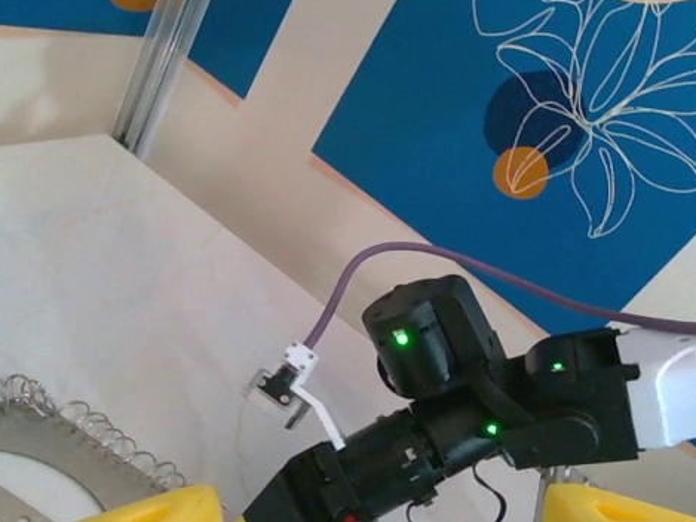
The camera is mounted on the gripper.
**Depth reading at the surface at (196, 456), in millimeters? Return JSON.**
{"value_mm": 463}

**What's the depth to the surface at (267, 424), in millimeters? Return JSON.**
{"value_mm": 527}

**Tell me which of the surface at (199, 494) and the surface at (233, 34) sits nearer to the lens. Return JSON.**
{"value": "surface at (199, 494)"}

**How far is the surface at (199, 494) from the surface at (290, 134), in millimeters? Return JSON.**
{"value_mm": 706}

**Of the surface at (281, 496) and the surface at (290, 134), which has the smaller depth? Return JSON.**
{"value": "surface at (281, 496)"}

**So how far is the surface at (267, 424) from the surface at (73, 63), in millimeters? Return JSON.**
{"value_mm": 476}

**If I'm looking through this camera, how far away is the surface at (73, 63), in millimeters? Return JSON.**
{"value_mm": 693}

